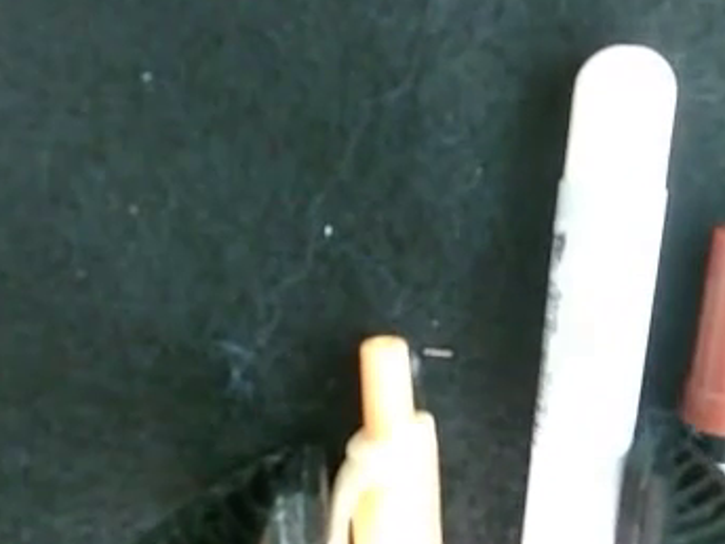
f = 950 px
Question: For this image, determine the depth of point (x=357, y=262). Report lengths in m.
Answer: 0.130 m

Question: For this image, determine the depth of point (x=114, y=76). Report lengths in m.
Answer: 0.121 m

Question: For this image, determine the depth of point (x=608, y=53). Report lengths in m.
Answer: 0.119 m

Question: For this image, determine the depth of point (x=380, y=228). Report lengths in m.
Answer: 0.128 m

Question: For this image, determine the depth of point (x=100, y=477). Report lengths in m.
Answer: 0.137 m

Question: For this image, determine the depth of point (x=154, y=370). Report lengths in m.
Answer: 0.132 m

